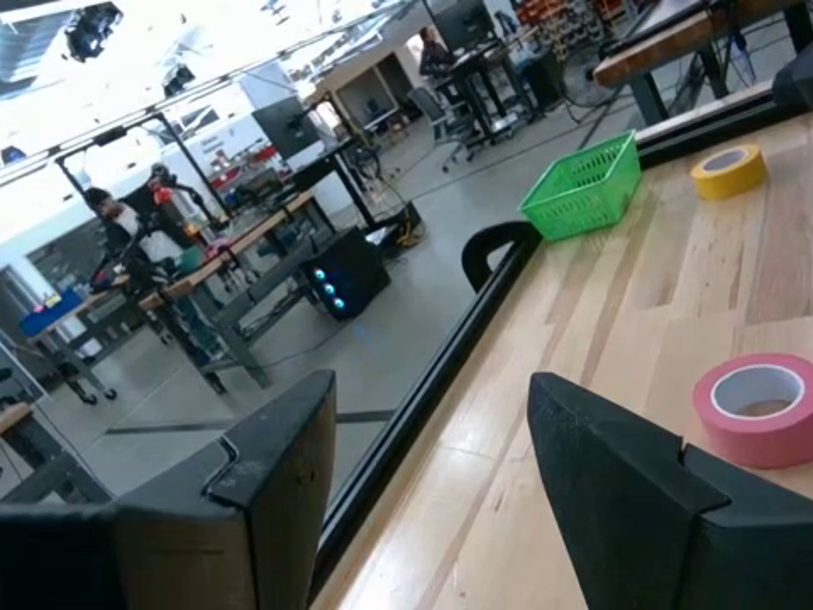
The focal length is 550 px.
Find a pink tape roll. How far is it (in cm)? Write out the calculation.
Location: (764, 400)
Opposite edges: (745, 356), (788, 465)
Apparent span = sqrt((788 - 745)**2 + (465 - 356)**2) = 117 px
Physical span ~ 6.2 cm
Depth = focal length * physical span / apparent span = 550 * 6.2 / 117 = 29.1 cm
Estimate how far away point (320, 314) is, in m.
3.75
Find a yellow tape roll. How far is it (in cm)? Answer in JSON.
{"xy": [730, 171], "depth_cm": 48.8}
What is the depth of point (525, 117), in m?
4.30
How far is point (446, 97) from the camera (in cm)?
436.9
